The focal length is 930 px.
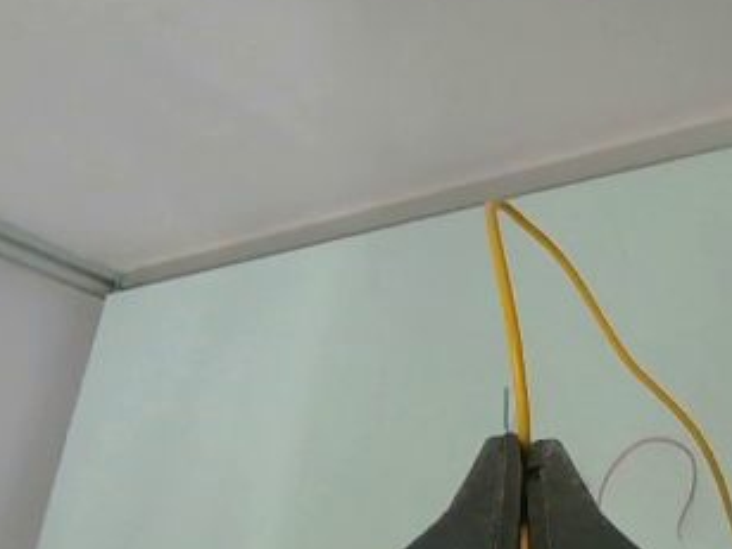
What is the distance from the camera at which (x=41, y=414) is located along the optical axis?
110.7 cm

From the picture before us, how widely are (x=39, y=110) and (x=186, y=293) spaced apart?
262 millimetres

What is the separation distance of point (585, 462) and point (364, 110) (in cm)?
31.7

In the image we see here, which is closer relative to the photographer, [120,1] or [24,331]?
[120,1]

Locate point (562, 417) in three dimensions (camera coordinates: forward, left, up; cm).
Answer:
(62.5, -13.5, -9.8)

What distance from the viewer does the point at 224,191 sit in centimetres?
90.9

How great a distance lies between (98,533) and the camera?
965mm

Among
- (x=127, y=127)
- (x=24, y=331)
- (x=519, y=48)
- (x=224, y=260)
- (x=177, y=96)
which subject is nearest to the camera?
(x=519, y=48)

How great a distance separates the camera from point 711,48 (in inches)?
22.90

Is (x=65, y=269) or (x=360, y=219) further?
(x=65, y=269)

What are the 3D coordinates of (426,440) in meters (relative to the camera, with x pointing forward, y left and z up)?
(0.705, -0.047, -0.127)

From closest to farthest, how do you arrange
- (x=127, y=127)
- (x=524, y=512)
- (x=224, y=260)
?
(x=524, y=512) < (x=127, y=127) < (x=224, y=260)

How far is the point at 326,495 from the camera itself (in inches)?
29.83

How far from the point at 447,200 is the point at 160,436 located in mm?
384

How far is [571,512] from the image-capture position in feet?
0.35

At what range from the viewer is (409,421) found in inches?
28.58

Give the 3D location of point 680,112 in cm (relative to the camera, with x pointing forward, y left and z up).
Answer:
(64.9, -22.5, 11.7)

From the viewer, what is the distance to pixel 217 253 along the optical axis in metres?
1.03

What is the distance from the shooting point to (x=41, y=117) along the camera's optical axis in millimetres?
845

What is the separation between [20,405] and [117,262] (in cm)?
19.0

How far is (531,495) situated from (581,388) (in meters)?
0.53

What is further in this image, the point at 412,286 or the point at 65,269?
the point at 65,269

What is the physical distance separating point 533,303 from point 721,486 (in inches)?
8.39
